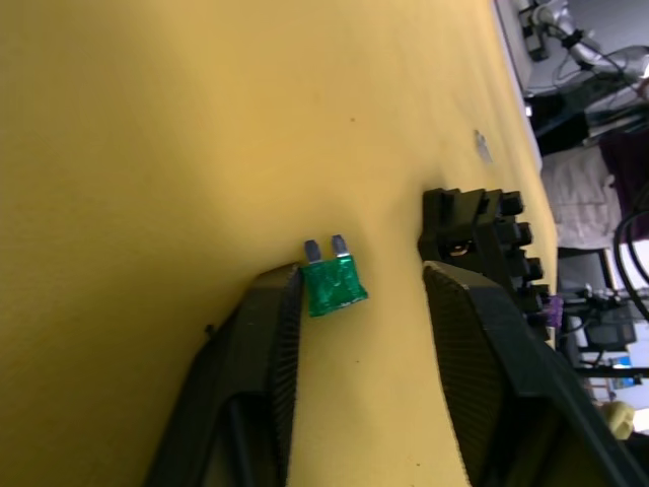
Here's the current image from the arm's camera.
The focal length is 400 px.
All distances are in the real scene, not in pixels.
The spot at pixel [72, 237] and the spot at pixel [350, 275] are 6.0 centimetres apart.
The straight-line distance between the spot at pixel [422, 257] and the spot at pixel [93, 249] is 11.7 centimetres.
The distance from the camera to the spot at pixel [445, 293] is 8.4 centimetres.
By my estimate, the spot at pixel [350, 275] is 10.0 centimetres from the camera.
